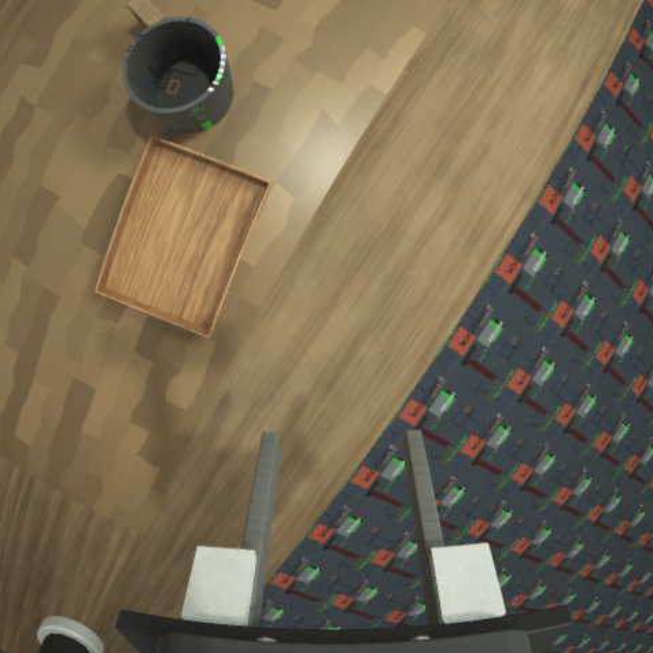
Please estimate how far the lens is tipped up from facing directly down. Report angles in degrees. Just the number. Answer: 15
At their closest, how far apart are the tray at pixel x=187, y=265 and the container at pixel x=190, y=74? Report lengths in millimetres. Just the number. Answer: 11
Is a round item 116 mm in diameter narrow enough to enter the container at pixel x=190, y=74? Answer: No.
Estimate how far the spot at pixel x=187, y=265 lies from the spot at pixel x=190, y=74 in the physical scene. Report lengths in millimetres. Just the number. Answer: 152
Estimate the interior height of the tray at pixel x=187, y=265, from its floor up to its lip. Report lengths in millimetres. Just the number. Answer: 18
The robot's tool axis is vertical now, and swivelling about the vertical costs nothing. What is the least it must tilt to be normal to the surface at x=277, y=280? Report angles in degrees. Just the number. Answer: 2
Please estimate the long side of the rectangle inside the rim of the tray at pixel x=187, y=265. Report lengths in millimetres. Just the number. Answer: 124
